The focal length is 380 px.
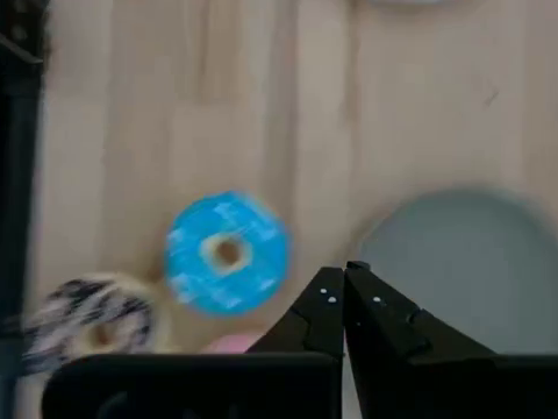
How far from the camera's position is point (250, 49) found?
28.8 centimetres

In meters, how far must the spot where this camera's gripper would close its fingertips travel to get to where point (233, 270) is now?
0.159

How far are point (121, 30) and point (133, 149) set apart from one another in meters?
0.089

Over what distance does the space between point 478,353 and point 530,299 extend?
287mm

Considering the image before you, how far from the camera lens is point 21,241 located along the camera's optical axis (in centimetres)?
27.2

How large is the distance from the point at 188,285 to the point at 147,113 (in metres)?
0.129

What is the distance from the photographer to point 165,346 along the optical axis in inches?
10.75

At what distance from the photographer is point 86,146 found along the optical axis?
0.910ft

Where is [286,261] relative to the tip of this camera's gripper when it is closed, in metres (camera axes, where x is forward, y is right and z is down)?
(0.153, -0.012, 0.017)

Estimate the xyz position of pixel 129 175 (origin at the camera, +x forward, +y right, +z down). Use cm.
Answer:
(27.8, -10.7, -2.5)

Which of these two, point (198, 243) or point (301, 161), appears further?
point (301, 161)

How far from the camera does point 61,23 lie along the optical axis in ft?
0.921

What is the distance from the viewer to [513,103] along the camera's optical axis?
0.300 m

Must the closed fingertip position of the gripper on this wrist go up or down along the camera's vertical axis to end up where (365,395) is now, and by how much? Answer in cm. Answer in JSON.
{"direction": "down", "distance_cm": 2.2}

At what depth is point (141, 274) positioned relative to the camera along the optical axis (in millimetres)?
275

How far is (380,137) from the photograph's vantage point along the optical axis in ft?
0.952

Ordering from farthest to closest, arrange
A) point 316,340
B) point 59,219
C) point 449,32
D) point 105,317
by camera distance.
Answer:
point 449,32 > point 59,219 > point 105,317 > point 316,340

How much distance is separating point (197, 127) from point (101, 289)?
5.05 inches

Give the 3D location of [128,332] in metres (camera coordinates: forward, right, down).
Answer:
(0.250, -0.097, 0.080)

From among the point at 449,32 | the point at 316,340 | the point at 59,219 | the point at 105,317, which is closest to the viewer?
the point at 316,340

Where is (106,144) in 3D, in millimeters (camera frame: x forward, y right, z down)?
(278, -124, -46)

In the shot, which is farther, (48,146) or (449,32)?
(449,32)

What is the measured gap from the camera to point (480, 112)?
0.975 feet

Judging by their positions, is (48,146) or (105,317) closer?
(105,317)

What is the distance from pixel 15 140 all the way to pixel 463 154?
0.335 metres

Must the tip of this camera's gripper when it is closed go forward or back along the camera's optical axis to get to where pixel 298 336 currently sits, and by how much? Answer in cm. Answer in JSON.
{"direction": "back", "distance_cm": 4.4}

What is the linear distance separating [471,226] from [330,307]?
25.7 cm
